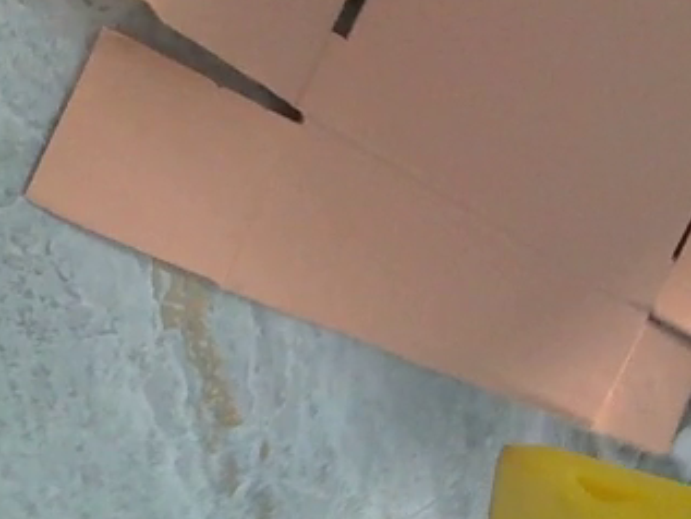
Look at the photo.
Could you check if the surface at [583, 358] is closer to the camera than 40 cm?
Yes
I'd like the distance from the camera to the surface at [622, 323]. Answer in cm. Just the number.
26.9
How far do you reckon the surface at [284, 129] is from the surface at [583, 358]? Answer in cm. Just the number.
12.8
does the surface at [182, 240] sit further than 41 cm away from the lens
No
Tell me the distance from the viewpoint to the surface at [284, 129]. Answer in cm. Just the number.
17.6
